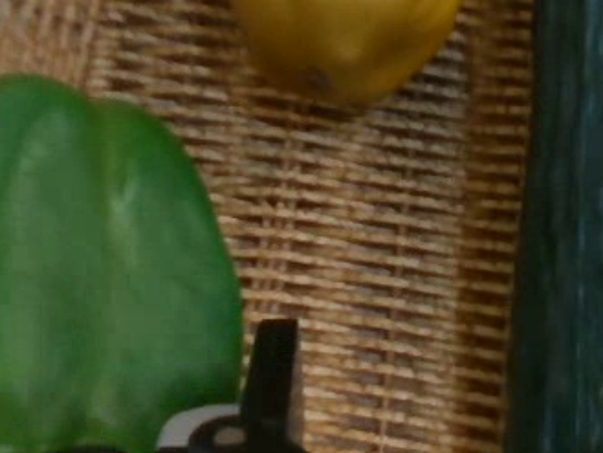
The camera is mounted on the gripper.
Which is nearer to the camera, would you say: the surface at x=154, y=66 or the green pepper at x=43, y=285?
The green pepper at x=43, y=285.

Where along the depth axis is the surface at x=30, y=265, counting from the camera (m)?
0.193 m.

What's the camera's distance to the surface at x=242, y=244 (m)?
0.269 m.

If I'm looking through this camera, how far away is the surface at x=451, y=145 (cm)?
27.4 cm.

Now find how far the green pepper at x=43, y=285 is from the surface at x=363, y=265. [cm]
9.6 cm.

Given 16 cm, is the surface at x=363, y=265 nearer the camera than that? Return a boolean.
False

